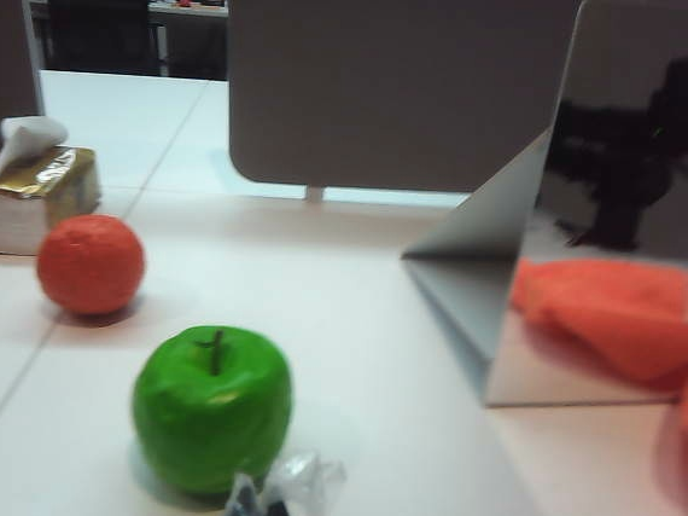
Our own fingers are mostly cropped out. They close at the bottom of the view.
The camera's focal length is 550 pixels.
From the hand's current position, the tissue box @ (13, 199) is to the left.
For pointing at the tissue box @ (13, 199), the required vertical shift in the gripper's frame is down.
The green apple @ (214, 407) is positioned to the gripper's left.
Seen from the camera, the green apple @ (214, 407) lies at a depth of 243 millimetres.
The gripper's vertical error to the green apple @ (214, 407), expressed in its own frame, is 84 millimetres down.
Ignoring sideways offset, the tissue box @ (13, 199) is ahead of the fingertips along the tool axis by 370 millimetres.
